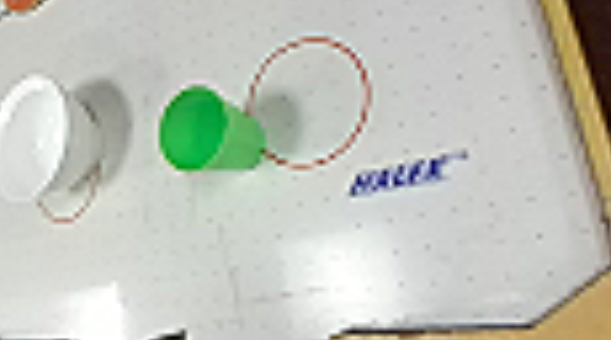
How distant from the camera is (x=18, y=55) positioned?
67.6 cm

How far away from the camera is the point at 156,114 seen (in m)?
0.53

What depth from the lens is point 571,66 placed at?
1.129 ft

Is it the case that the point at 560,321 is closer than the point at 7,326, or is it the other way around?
the point at 560,321

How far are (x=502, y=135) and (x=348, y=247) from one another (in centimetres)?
14.9

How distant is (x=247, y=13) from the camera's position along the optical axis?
0.49m

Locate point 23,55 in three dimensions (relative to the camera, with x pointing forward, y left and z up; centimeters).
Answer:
(67.0, 41.5, 16.9)

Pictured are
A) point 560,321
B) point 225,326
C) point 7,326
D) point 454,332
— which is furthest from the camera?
point 7,326

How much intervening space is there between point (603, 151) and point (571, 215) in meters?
0.05

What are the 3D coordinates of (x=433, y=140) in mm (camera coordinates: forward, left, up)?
(391, -100, 24)

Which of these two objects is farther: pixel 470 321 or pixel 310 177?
pixel 310 177

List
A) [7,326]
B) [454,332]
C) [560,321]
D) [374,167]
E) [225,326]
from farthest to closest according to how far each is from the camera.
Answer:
[7,326] → [225,326] → [374,167] → [454,332] → [560,321]

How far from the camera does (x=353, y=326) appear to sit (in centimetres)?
40.4

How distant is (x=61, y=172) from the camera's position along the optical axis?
1.632 feet

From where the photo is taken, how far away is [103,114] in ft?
1.89

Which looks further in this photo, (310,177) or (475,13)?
(310,177)

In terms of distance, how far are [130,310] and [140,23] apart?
335mm

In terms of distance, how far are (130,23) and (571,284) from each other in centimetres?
52.3

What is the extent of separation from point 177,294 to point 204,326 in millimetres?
45

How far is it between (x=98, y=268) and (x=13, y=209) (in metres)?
0.19

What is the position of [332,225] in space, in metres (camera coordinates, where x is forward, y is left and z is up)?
(0.423, -0.022, -0.048)

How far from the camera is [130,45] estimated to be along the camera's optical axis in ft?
1.86

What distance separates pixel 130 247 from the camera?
0.53 metres
